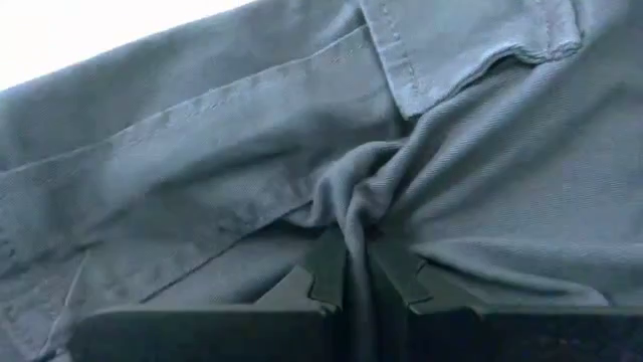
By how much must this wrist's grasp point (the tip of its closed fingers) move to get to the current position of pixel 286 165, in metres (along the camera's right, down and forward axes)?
(-0.023, -0.026, 0.005)

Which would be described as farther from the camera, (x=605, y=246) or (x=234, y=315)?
(x=605, y=246)

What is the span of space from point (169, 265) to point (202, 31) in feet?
0.277

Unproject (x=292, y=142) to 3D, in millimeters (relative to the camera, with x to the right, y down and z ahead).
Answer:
(-11, -14, 113)

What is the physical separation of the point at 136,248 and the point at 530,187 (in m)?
0.137

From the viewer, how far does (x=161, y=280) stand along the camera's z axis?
0.109 m

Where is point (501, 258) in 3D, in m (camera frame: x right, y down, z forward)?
(0.058, 0.024, 0.104)

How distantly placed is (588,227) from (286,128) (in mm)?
105

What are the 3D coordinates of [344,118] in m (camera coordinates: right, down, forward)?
(0.007, -0.023, 0.112)

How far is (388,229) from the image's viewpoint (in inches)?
4.26

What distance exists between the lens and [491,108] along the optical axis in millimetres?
109

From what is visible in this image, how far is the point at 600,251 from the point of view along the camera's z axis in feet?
0.332

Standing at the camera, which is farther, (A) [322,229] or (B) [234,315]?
(A) [322,229]

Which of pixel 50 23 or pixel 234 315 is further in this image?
pixel 50 23

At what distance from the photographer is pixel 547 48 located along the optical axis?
4.31 inches

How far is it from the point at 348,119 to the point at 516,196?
0.206 feet

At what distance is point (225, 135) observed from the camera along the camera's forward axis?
11.0 centimetres

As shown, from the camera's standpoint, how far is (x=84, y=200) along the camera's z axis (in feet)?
0.367

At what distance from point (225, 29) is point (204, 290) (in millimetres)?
92

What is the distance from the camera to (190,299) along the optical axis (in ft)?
0.349

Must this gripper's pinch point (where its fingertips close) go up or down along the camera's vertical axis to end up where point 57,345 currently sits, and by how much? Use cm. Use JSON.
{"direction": "down", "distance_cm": 3.4}

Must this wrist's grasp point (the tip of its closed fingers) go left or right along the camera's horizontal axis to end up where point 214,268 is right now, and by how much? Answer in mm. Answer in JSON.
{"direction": "left", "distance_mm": 47}

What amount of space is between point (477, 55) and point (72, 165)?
0.146 m

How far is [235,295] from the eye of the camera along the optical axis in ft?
0.347

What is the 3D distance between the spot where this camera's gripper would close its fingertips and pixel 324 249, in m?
0.029
